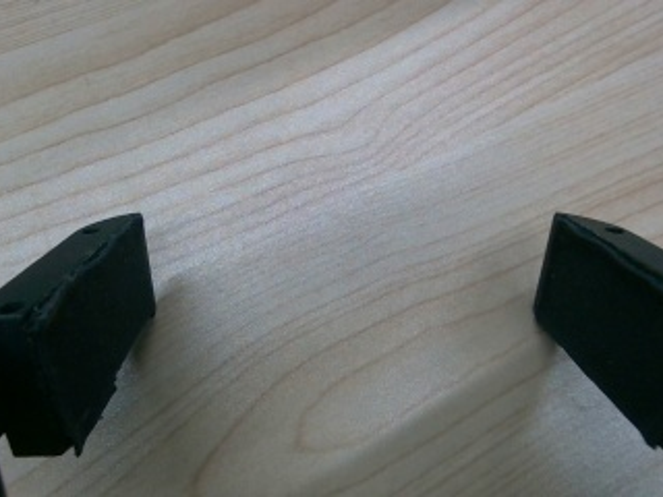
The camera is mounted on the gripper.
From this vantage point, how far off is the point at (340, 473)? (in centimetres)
8.6 cm or so.
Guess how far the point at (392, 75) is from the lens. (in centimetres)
I'd estimate 12.7 cm.
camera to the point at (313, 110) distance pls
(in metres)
Estimated at 0.120 m.
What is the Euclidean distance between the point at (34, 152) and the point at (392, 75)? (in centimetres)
It's about 9.7 cm.
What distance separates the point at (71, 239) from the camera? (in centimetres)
Roughly 7.6 cm from the viewpoint.
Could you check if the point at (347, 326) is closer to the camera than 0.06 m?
no
